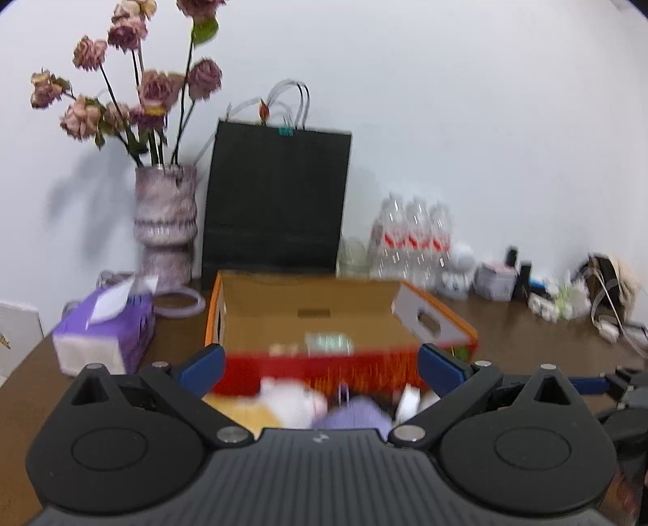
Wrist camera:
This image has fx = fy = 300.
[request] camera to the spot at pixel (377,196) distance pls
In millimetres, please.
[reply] 667
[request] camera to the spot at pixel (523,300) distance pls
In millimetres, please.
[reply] 717
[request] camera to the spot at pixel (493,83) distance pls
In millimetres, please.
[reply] 614
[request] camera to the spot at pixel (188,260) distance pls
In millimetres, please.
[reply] 563
